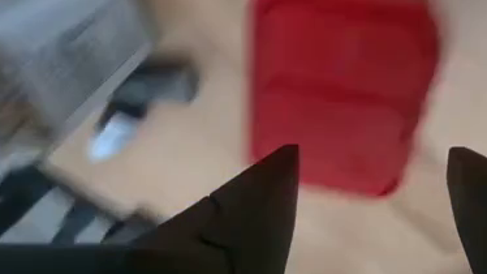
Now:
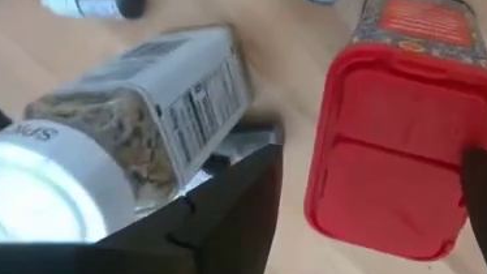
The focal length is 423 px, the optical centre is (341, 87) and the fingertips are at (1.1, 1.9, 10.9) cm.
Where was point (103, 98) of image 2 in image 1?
out of view
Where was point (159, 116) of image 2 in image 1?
[22, 66]
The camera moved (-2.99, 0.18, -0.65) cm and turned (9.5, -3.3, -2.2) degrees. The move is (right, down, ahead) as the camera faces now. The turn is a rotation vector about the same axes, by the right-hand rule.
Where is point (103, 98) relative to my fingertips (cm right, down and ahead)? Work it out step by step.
Match in image 1: out of view, so can't triangulate
Estimated depth ≈ 12.9 cm
Right of the camera = (x - centre x) × depth / focal length = (103 - 341) × 12.9 / 423 = -7.3 cm
Down from the camera = (y - centre y) × depth / focal length = (98 - 87) × 12.9 / 423 = 0.3 cm
Offset = (right, down, depth) - fingertips = (-7.3, 0.3, 12.9) - (1.1, 1.9, 10.9) = (-8.4, -1.6, 2.0) cm
Is that point where the fingertips would close? no
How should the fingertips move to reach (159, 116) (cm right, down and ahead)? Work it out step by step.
Match in image 1: (22, 66)
Lens distortion: small
Without the rotation = (22, 66) rotated by (-9.5, 3.3, 2.2) degrees = (57, 124)
Shift in x = 57 - 159 = -102 px
Pixels from centre = 57 - 341 = -284 px
Depth = (focal length × move right - pixels from centre × move ahead) / shift = (423 × (-2.99) - (-284) × (-0.65)) / (-102) = (-1264.77 - 184.6) / (-102) = -1449.37 / (-102) = 14.2 cm
Right of the camera = (x - centre x) × depth / focal length = (159 - 341) × 14.2 / 423 = -6.1 cm
Down from the camera = (y - centre y) × depth / focal length = (116 - 87) × 14.2 / 423 = 1.0 cm
Offset = (right, down, depth) - fingertips = (-6.1, 1.0, 14.2) - (1.1, 1.9, 10.9) = (-7.2, -0.9, 3.3) cm
Is that point where the fingertips would close? no
